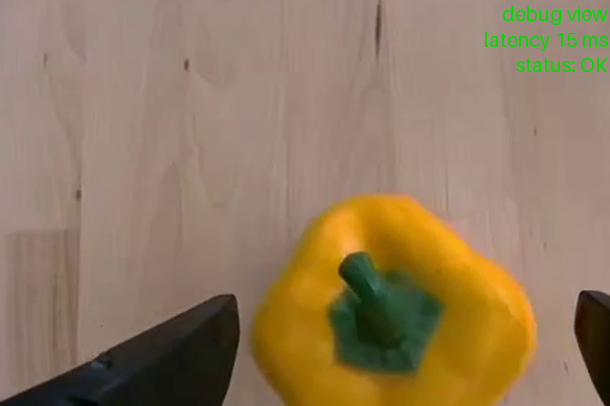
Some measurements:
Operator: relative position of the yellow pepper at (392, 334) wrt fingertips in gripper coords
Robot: 0.2 cm left, 0.4 cm down, 0.1 cm forward
